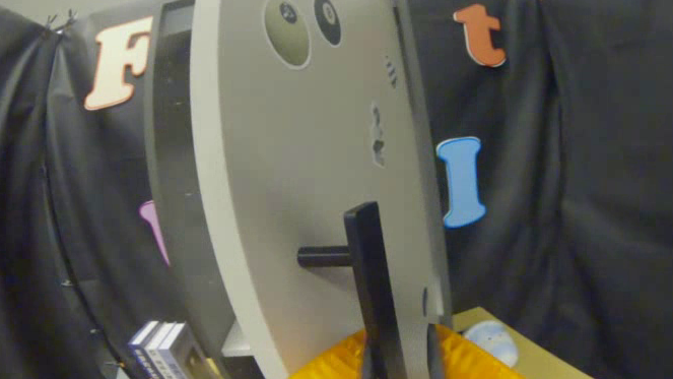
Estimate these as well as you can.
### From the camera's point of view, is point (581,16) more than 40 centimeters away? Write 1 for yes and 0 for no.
1

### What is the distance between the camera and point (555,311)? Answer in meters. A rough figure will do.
1.06 meters

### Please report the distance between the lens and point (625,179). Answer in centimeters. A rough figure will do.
75 centimeters

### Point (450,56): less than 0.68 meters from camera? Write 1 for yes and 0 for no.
0

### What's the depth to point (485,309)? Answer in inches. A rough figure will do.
41 inches

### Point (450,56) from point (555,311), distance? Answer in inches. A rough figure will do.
48 inches

